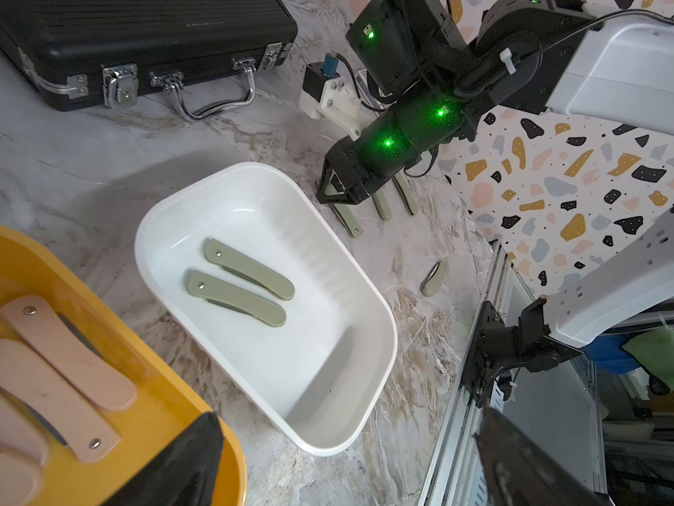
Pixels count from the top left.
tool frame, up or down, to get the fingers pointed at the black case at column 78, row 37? Up.
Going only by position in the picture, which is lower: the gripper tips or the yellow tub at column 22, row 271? The gripper tips.
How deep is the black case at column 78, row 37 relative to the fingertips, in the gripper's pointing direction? 19.7 cm.
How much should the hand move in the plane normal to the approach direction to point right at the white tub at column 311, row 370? Left by 4.2 cm, then down by 14.8 cm.
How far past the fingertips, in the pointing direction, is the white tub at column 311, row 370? 16.3 cm.
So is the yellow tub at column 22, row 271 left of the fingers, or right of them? Left.
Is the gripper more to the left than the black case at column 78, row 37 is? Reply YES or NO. NO.
